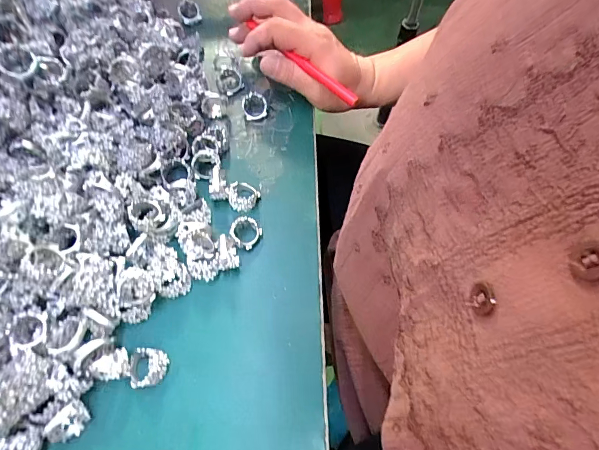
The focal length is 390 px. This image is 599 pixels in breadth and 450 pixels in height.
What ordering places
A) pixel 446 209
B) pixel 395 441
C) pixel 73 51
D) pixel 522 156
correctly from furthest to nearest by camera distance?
pixel 73 51, pixel 395 441, pixel 446 209, pixel 522 156

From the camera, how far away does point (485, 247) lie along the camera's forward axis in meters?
0.15

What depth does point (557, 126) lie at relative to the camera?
0.14m

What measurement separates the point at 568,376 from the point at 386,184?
0.11 metres

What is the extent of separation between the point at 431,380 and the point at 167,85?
0.30 m

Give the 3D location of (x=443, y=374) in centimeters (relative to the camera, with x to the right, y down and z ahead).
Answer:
(5.7, 5.9, 15.7)

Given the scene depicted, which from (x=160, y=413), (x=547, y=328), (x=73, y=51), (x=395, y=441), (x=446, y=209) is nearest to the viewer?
(x=547, y=328)

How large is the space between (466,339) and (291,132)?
242 mm

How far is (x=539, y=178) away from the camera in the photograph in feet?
0.46

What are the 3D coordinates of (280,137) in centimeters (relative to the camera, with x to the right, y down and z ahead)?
(-1.7, -7.5, 34.1)

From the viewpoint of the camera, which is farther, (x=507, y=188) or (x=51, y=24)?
(x=51, y=24)

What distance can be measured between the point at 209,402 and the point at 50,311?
0.374 ft

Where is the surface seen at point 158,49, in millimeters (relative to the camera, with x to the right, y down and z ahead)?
(-114, -143, 320)

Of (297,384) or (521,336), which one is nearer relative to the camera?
(521,336)

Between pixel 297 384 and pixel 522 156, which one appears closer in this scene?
pixel 522 156

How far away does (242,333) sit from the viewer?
259 mm

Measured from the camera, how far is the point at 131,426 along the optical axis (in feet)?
0.78

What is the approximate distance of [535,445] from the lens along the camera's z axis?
0.12m

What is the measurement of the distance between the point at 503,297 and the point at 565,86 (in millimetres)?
80

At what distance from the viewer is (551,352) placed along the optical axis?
0.12 metres

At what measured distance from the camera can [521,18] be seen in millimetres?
163

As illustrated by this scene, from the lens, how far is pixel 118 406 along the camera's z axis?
242 mm
